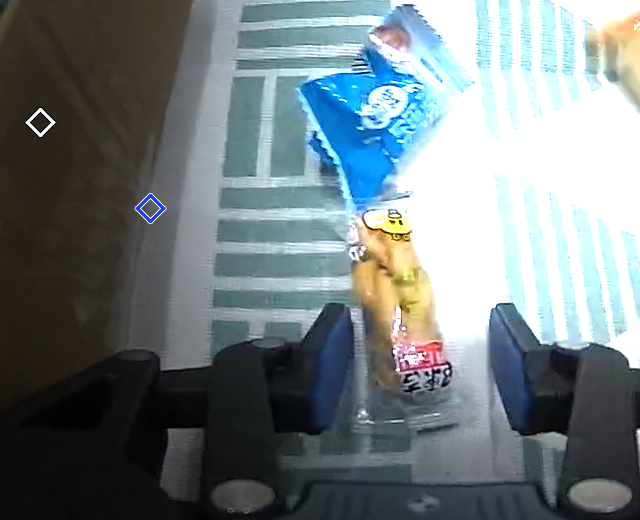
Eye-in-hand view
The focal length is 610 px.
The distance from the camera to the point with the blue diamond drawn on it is 7.5 inches.
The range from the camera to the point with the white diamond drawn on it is 4.2 inches.
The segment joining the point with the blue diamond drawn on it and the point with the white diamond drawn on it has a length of 3.3 inches.
